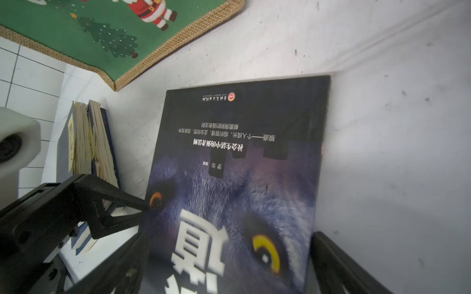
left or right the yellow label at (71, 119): left
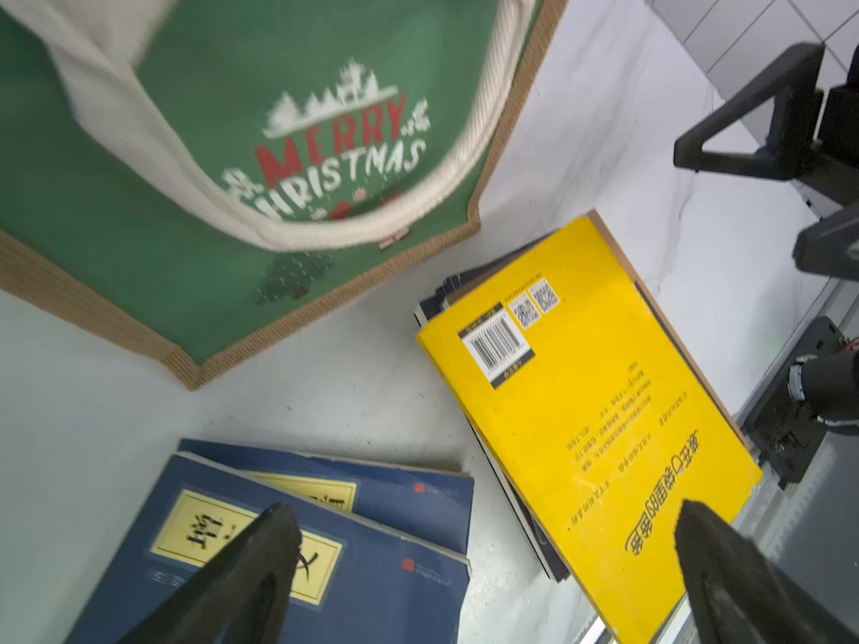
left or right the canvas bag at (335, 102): left
